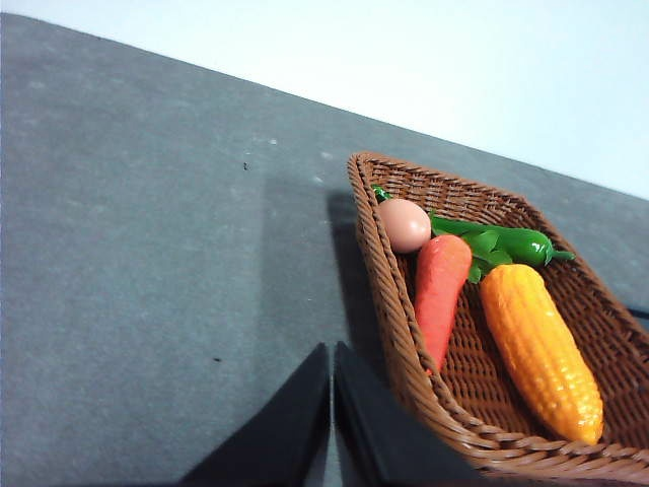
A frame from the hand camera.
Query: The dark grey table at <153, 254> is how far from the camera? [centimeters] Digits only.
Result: 31.3
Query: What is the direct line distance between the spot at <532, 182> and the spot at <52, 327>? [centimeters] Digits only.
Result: 70.4
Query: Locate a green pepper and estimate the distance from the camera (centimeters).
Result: <501, 244>, 39.1 cm
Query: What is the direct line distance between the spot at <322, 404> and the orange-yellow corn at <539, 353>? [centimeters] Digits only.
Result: 22.5
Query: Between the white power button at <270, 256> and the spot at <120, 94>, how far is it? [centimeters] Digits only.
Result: Not found
